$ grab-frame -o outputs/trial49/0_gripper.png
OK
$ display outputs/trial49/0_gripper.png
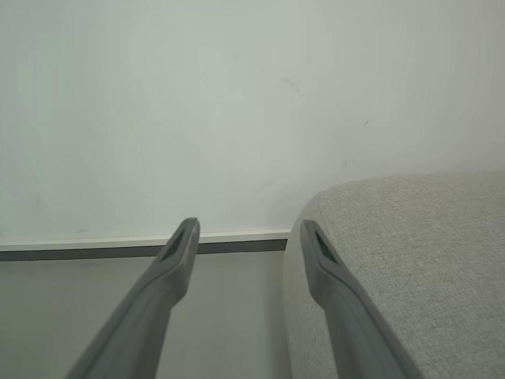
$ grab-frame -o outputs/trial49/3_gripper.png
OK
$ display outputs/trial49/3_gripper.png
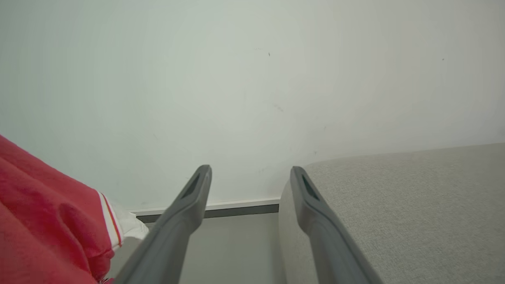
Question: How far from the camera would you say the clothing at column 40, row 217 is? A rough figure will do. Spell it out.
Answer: twenty-one centimetres

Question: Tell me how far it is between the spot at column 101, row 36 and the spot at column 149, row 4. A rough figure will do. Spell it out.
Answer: seventeen centimetres

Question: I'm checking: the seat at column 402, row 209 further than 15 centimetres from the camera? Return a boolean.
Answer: true

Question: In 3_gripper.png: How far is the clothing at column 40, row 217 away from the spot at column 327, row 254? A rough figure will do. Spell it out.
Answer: thirty centimetres

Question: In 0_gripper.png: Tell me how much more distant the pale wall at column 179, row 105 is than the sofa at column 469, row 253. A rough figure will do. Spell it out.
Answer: thirty-three centimetres

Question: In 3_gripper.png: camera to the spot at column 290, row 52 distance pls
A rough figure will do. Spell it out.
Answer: sixty-two centimetres

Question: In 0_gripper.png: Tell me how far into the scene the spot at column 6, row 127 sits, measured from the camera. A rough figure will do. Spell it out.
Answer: fifty-five centimetres

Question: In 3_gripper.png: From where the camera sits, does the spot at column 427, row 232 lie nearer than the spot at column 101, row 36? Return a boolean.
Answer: true

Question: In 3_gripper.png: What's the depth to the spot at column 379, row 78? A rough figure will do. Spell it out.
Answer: sixty-five centimetres

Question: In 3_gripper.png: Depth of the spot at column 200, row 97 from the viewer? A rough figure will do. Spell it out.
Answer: sixty-seven centimetres

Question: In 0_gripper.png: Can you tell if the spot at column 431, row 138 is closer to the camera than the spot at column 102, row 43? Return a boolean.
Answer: false

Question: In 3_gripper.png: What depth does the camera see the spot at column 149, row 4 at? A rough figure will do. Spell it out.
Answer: fifty-eight centimetres

